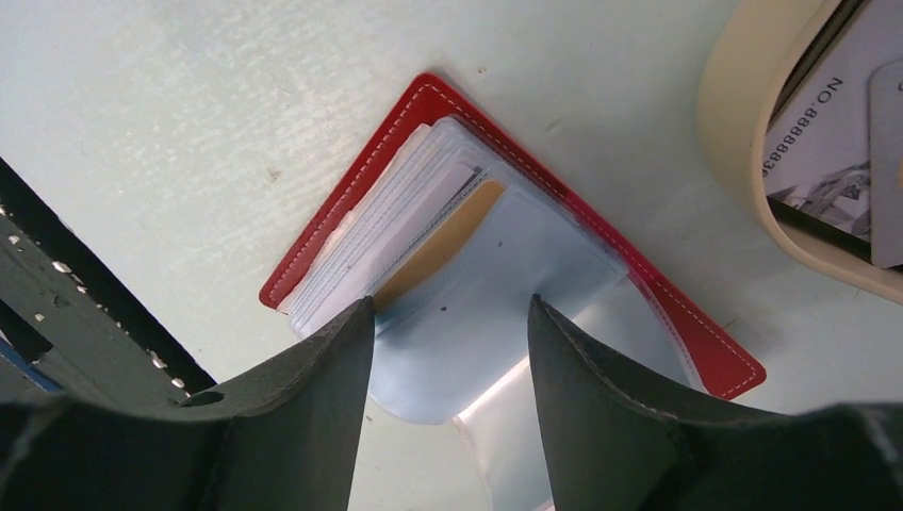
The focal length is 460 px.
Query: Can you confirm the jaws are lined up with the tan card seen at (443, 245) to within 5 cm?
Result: Yes.
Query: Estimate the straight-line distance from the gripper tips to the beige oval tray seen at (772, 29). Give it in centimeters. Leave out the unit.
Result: 10.7
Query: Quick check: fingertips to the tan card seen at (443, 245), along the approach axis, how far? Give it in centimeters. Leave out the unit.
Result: 0.6
